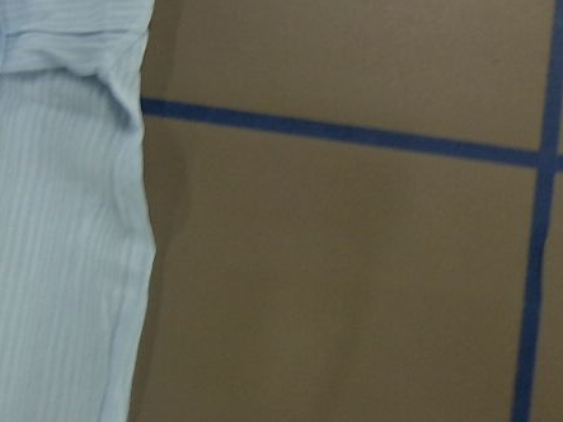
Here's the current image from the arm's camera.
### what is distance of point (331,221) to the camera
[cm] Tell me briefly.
The distance from the camera to point (331,221) is 31.7 cm.

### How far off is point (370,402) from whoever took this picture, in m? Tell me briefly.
The depth of point (370,402) is 0.314 m.

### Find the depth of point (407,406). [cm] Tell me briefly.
Point (407,406) sits 31.4 cm from the camera.

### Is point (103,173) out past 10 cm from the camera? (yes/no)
yes

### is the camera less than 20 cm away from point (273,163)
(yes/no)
no

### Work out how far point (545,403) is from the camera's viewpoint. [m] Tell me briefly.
Relative to the camera, point (545,403) sits at a depth of 0.315 m.

